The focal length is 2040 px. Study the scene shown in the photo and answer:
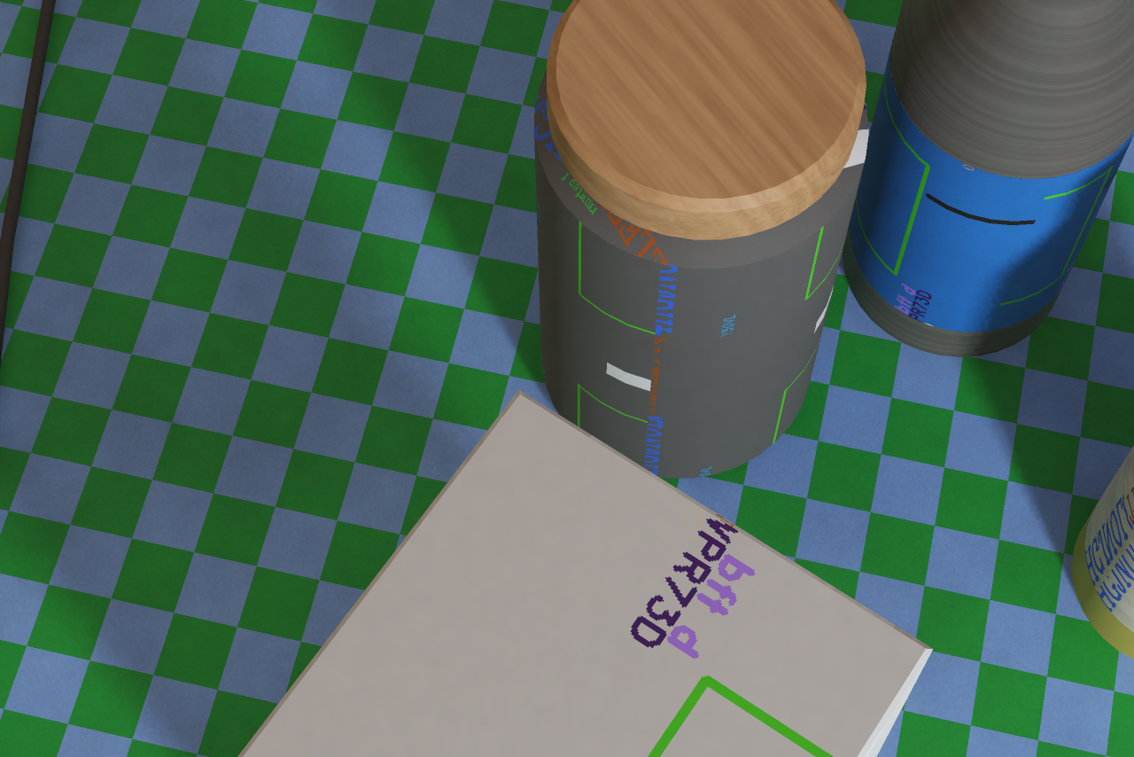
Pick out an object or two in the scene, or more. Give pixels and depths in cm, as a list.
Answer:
- jar (693, 218): 40.4 cm

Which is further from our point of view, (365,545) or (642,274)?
(365,545)

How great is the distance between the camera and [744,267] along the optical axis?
41.8cm

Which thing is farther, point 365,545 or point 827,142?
point 365,545

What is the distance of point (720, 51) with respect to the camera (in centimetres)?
41.5

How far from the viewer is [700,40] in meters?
0.42

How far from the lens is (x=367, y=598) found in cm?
27.8

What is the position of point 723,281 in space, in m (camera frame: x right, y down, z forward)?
(0.032, -0.020, 0.422)

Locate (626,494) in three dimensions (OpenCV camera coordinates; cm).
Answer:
(0.8, 1.6, 28.4)

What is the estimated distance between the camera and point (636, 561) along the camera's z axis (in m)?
0.28

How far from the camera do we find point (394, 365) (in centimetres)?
53.8

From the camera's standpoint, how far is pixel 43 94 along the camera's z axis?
575mm

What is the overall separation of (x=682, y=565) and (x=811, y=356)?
22.2cm

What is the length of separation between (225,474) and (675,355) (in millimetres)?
136

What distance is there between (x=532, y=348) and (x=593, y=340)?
0.253 feet

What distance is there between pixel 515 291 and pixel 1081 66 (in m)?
0.17

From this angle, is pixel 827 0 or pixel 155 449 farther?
pixel 155 449

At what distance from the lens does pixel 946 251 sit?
0.49 meters
